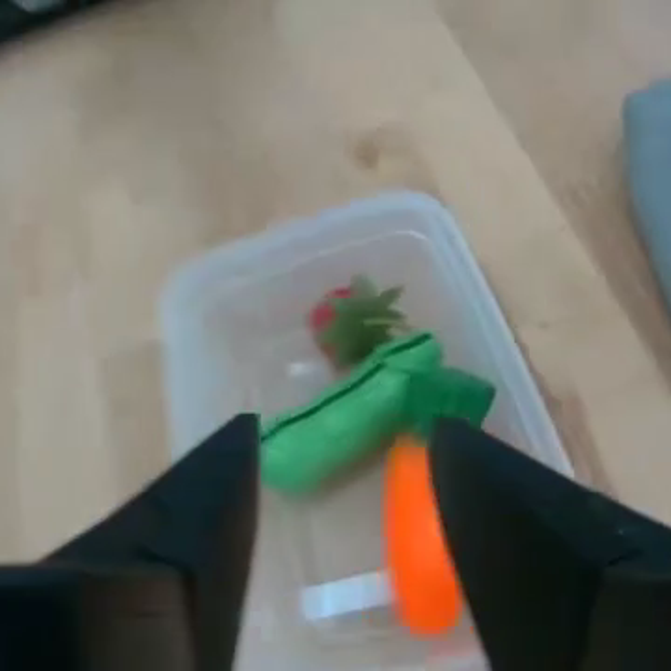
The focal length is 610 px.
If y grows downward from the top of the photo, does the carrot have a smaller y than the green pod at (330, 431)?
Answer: No.
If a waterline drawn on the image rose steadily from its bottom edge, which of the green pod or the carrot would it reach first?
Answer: The carrot.
